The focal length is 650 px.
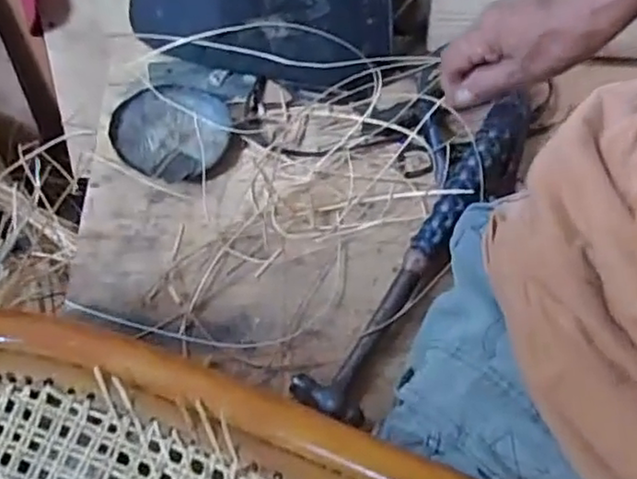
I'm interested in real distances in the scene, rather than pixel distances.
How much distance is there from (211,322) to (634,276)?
29.4cm

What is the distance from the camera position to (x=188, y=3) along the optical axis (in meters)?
0.547

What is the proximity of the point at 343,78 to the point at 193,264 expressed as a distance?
21.7cm

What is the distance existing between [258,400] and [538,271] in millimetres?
174

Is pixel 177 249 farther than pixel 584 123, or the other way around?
pixel 177 249

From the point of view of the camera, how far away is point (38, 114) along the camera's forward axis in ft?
2.989

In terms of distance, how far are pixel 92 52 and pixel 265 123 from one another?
24.2 cm

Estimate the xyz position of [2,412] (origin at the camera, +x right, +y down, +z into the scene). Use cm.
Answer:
(-18.1, 9.9, 37.3)

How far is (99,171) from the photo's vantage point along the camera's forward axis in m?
0.558

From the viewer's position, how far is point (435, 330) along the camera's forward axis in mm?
454

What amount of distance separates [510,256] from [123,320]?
0.280 metres

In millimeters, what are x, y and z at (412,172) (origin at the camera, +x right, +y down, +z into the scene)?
(83, -58, 570)

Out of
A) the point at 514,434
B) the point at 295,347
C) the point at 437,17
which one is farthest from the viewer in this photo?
the point at 437,17

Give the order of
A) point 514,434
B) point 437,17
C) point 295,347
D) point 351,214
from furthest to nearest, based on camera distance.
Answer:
point 437,17 > point 351,214 > point 295,347 > point 514,434

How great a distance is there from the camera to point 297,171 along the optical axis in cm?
56.5

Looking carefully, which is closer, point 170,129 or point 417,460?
point 417,460

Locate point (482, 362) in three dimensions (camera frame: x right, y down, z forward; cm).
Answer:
(9.6, 7.2, 38.1)

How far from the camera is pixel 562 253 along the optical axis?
1.161 ft

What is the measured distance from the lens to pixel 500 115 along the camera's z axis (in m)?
0.545

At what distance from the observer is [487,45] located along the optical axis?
18.50 inches

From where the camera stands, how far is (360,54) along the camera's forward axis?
0.573 m

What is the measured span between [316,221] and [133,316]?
6.35 inches

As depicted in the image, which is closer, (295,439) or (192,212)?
(295,439)
